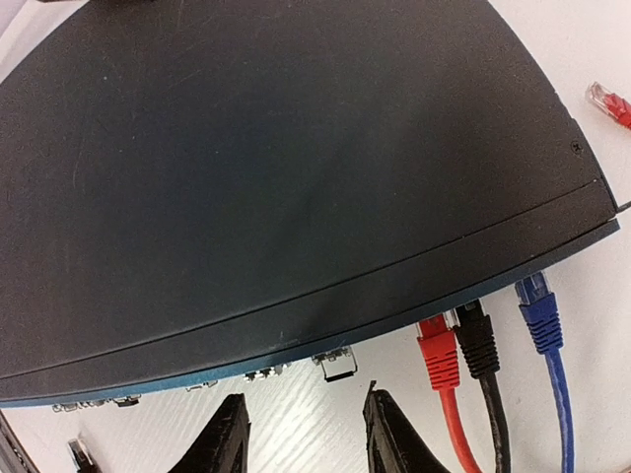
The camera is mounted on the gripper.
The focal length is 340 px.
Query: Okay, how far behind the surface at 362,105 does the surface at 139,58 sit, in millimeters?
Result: 35 mm
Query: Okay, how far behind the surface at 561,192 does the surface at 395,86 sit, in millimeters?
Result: 20 mm
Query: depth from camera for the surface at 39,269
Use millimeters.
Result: 146 mm
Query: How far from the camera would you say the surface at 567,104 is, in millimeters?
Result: 140 mm
